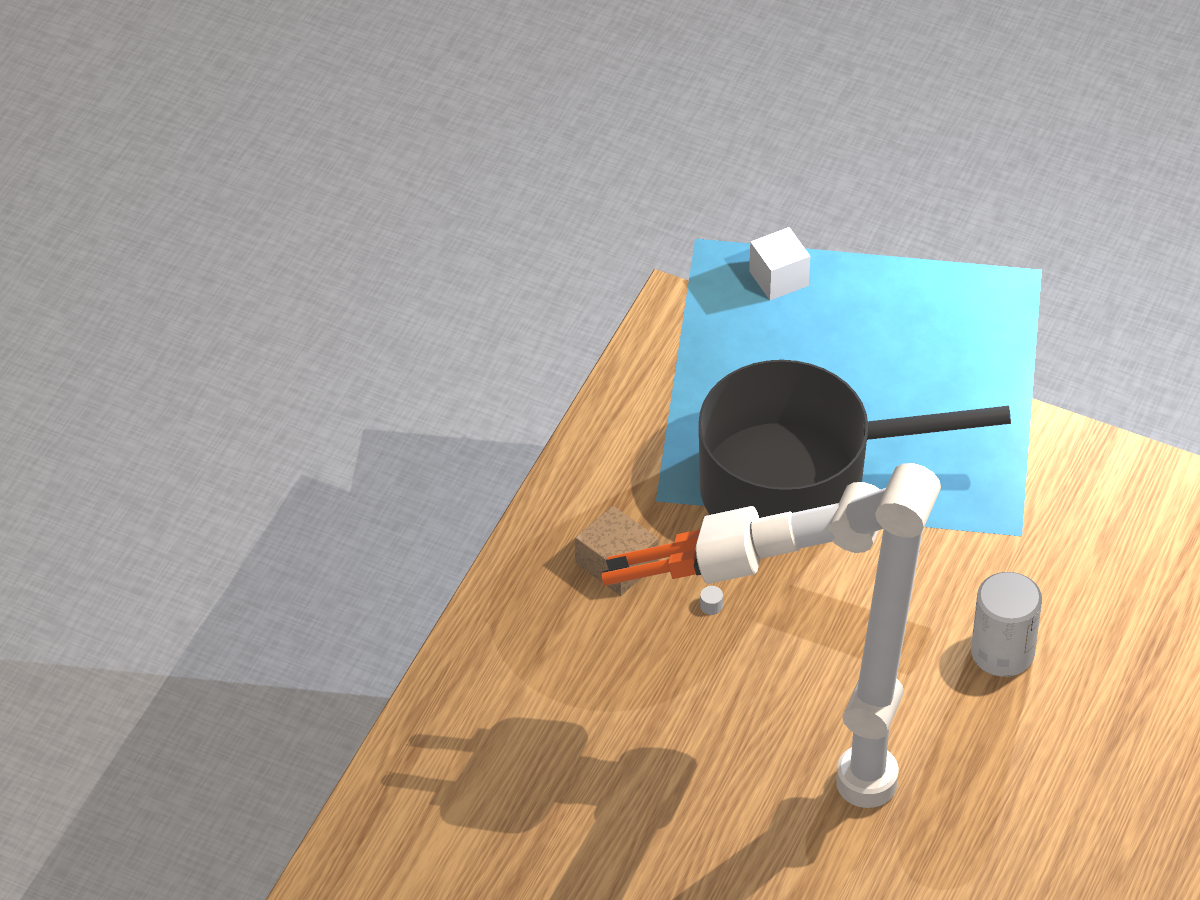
[INFO] lens-to-can near (1006, 624) distance: 4.54 m
[INFO] camera depth of the box near (611, 541): 4.68 m
[INFO] 3D distance between the pot near (796, 437) and the box near (611, 541): 0.30 m
